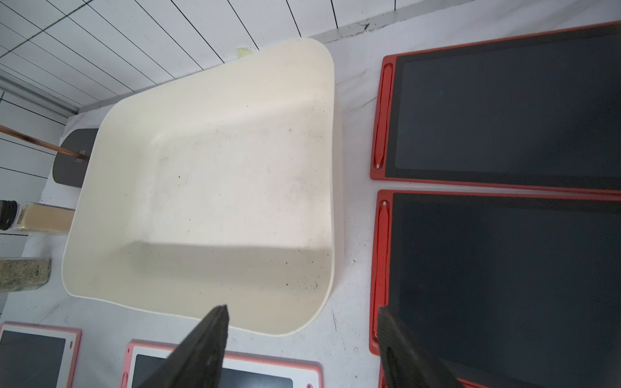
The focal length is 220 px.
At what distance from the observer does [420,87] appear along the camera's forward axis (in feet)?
0.769

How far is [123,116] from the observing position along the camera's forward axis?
339mm

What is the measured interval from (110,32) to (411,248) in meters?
0.543

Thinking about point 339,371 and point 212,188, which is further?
point 212,188

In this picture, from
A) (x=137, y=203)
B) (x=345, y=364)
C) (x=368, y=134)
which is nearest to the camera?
(x=345, y=364)

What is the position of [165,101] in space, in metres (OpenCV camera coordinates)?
(-0.200, -0.126, 0.320)

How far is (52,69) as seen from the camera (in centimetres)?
45.9

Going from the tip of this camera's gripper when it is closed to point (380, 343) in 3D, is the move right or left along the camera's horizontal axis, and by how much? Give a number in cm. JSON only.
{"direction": "right", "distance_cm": 3.3}

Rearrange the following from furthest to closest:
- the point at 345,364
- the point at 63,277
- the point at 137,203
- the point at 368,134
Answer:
the point at 137,203 > the point at 63,277 > the point at 368,134 > the point at 345,364

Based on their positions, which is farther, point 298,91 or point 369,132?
point 298,91

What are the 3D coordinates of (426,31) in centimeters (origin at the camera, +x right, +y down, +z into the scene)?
(14.4, -17.4, 24.9)

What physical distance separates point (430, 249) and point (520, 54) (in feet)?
0.637

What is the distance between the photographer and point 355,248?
0.731 ft

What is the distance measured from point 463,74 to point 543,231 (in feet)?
0.498

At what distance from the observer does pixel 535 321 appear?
0.161 meters

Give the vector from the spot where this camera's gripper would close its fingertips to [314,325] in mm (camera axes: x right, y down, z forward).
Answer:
(12, 74, 126)

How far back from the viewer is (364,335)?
0.663ft

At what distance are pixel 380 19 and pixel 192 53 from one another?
1.032 ft

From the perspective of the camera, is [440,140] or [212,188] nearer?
[440,140]

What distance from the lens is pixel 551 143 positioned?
18.2cm

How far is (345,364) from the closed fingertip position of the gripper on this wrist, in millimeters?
151

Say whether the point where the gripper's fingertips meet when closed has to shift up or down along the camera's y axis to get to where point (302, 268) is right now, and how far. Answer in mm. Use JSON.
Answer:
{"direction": "down", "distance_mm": 25}

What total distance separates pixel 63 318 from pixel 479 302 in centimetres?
60.7

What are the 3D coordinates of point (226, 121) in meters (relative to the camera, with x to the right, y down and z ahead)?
(-0.113, -0.102, 0.326)

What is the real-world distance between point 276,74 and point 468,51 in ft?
0.680

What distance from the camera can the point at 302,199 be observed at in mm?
252

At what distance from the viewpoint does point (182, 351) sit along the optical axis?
6.9 centimetres
